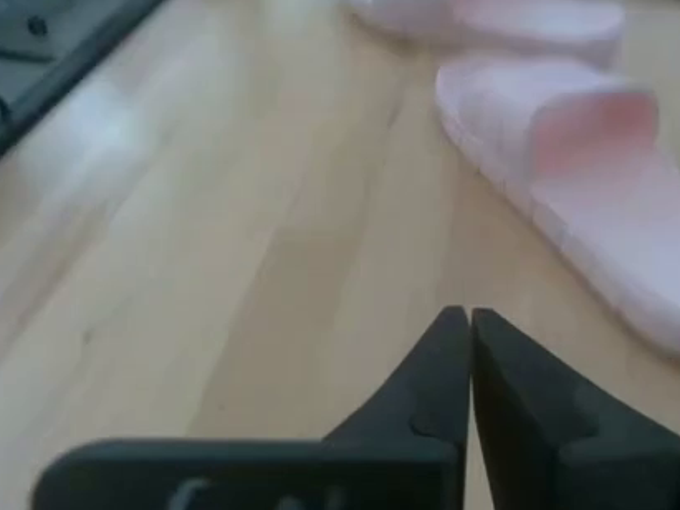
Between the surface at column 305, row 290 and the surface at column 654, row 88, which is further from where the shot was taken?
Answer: It would be the surface at column 654, row 88.
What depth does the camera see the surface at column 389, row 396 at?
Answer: 0.069 meters or so.
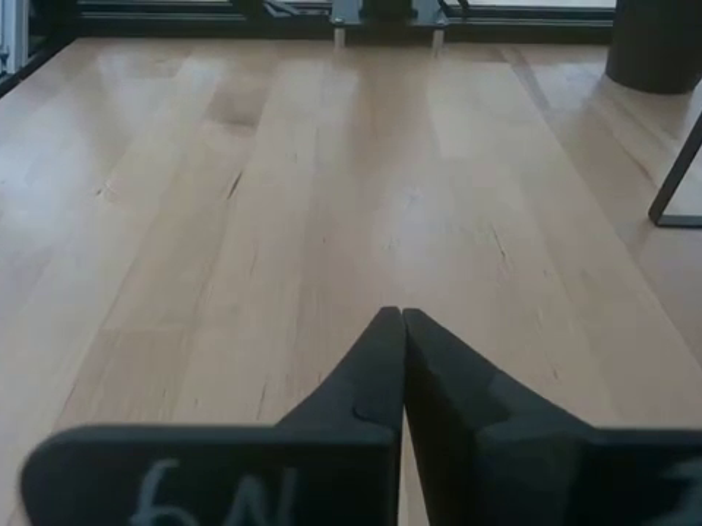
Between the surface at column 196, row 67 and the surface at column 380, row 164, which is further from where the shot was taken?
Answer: It would be the surface at column 196, row 67.
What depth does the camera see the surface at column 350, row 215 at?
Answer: 0.291 meters or so.
